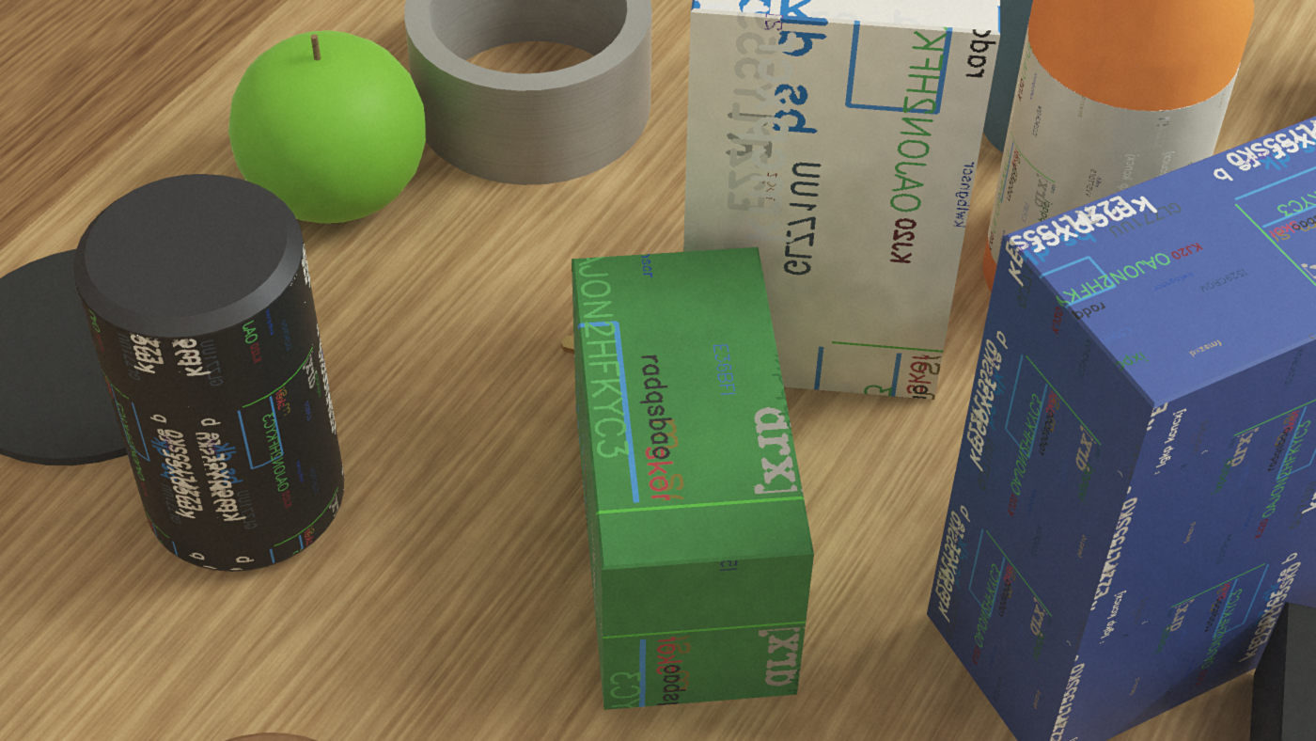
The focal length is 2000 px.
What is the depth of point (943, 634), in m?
0.638
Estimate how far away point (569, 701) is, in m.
0.623
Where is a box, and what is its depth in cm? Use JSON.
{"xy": [688, 480], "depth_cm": 58.4}
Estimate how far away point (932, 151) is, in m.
0.616
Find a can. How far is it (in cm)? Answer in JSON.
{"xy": [214, 368], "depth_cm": 57.5}
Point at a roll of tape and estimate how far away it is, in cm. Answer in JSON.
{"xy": [531, 107], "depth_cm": 74.3}
